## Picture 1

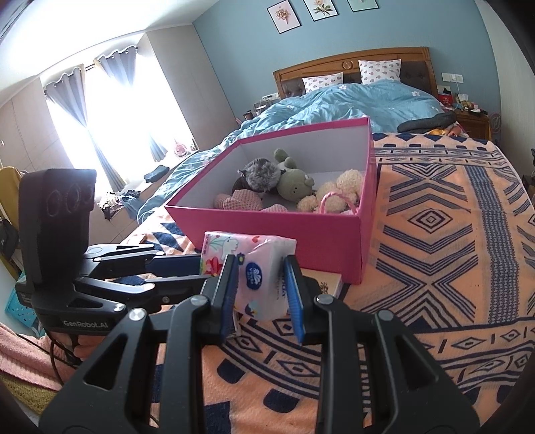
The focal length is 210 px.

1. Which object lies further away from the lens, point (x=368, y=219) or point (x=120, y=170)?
point (x=120, y=170)
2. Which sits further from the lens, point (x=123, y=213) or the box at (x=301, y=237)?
point (x=123, y=213)
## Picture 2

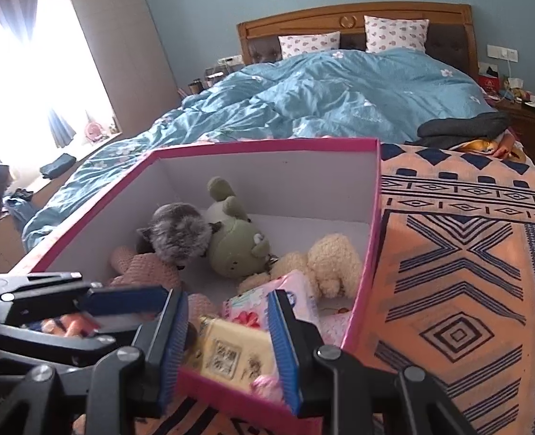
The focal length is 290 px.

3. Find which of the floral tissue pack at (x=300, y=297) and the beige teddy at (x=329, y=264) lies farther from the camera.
beige teddy
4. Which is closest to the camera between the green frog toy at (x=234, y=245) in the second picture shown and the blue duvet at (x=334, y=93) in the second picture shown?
green frog toy
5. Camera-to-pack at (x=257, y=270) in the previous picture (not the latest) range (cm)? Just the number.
11.6
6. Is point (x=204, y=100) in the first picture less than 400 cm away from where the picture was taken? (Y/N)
Y
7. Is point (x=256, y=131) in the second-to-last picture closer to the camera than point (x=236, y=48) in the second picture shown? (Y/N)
Y
